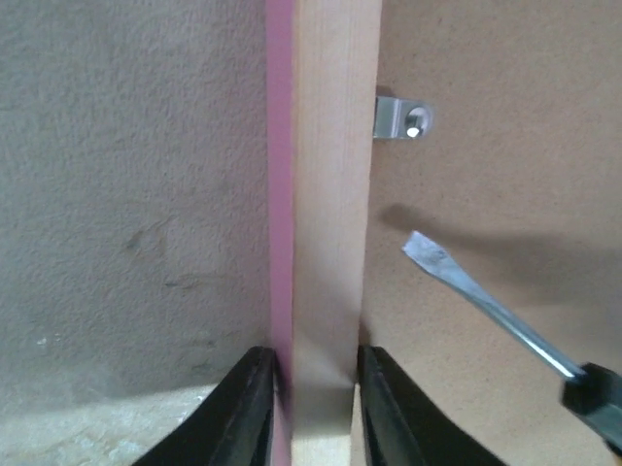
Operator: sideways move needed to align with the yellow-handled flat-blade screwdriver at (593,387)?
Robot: right: 0.055 m
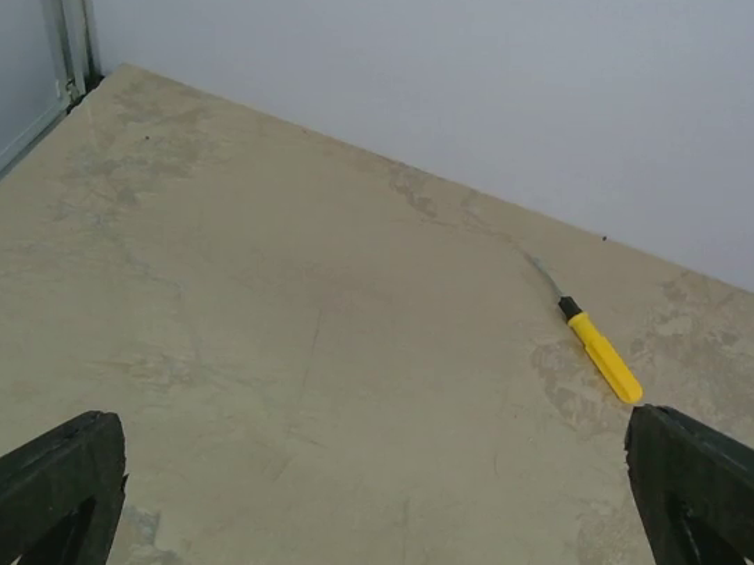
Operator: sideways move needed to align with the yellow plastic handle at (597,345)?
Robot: right: 0.187 m
